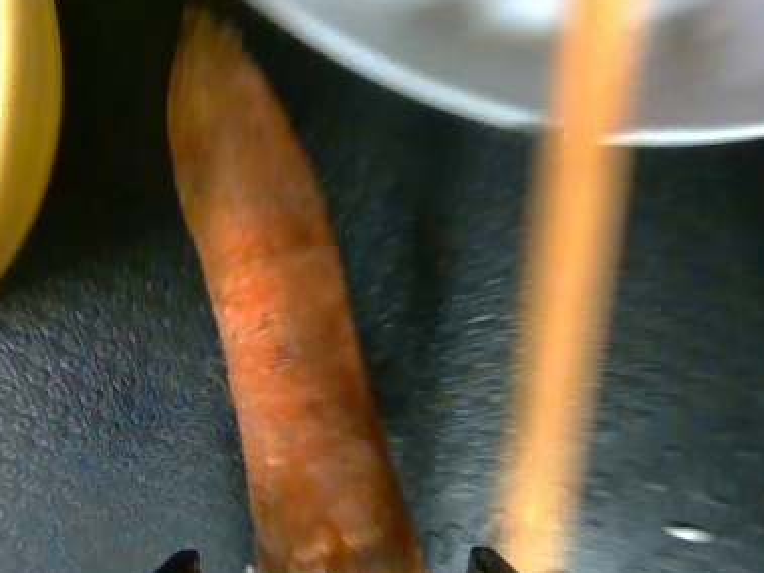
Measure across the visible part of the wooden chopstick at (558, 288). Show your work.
Real size ~ 1.5 cm
Edge pixels: (526, 285), (610, 294)
Size in the image = sqrt((610 - 526)**2 + (294 - 285)**2) = 84 px
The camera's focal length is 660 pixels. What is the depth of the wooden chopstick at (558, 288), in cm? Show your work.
Distance = focal length * real size / size in the image = 660 * 1.5 / 84 = 11.8 cm
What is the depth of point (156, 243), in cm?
11.1
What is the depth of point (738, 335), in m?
0.119
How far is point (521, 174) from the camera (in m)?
0.110
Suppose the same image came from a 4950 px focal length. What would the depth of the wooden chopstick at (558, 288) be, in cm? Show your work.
Distance = focal length * real size / size in the image = 4950 * 1.5 / 84 = 88.4 cm
